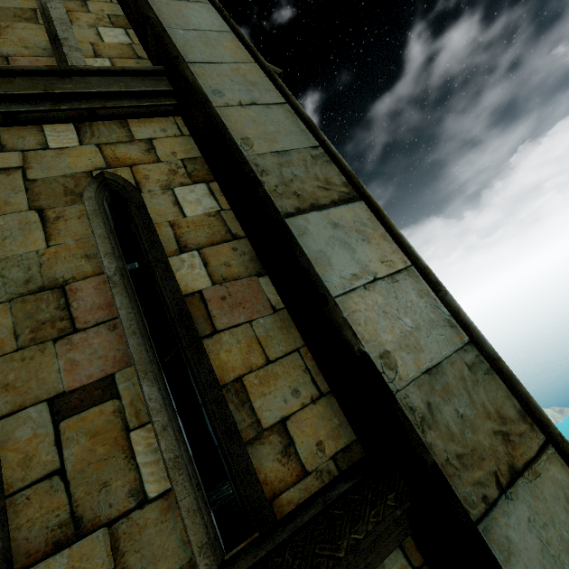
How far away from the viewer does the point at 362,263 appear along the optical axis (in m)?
1.69

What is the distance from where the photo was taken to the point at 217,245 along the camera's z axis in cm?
215

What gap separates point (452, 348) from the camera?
1553mm

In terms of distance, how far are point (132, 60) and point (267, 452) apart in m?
3.87

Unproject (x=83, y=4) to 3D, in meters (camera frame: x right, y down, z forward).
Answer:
(-2.31, -3.22, 3.30)

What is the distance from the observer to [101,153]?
2301mm

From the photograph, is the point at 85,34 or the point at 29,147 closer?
the point at 29,147

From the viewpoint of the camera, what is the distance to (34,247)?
1.81m

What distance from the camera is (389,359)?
4.68 ft

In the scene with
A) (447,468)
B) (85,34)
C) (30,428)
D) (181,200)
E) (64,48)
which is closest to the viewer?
(447,468)

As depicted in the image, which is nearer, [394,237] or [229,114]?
[394,237]

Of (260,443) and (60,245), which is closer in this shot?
(260,443)

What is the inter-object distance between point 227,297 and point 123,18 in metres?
3.81

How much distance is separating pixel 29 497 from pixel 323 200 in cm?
210

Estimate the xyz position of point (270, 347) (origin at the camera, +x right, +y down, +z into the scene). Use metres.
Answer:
(-0.09, 0.40, 1.87)

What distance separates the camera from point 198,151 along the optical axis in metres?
2.58

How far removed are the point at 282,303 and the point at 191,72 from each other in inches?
73.0

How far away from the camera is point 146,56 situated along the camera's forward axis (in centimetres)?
311

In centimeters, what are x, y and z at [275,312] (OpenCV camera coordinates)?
(-6, 20, 199)

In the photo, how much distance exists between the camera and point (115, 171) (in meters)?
2.25

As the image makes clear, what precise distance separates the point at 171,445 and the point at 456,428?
1374 mm

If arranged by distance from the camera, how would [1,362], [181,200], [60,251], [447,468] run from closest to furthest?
[447,468]
[1,362]
[60,251]
[181,200]

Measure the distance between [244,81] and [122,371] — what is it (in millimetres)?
2325
